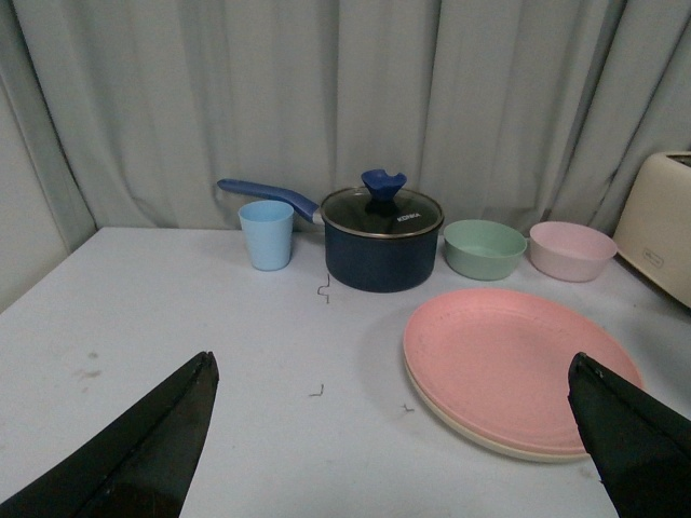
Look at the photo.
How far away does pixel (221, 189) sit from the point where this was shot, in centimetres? The depth is 66.0 centimetres.
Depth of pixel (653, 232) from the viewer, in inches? I'd say 23.3 inches.
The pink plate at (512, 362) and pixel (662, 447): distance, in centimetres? Straight line: 40.9 centimetres.
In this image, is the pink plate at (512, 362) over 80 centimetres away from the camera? no
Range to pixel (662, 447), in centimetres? 7.4 centimetres, roughly.
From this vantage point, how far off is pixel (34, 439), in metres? 0.379 metres.
